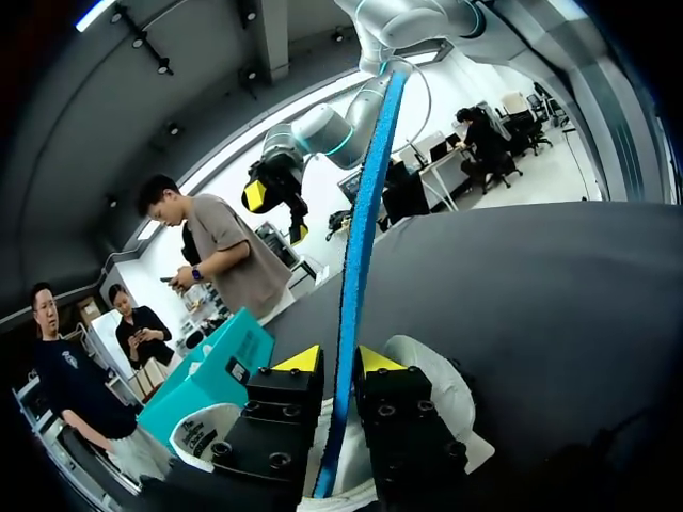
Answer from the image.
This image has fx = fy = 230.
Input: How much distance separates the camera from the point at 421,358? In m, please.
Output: 0.103 metres
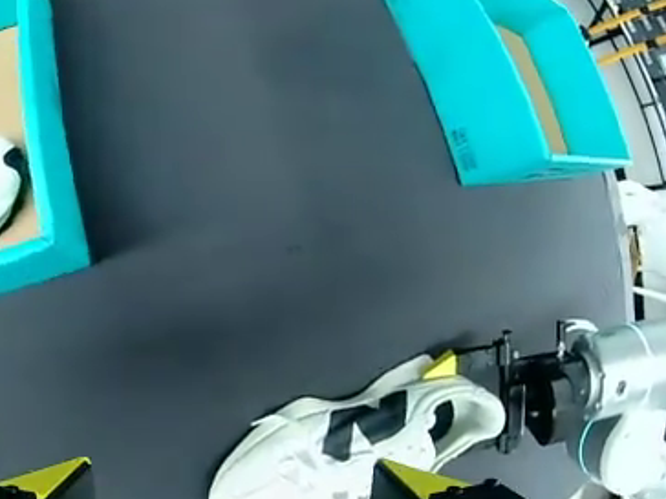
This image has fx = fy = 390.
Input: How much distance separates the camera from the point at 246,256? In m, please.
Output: 0.344 metres
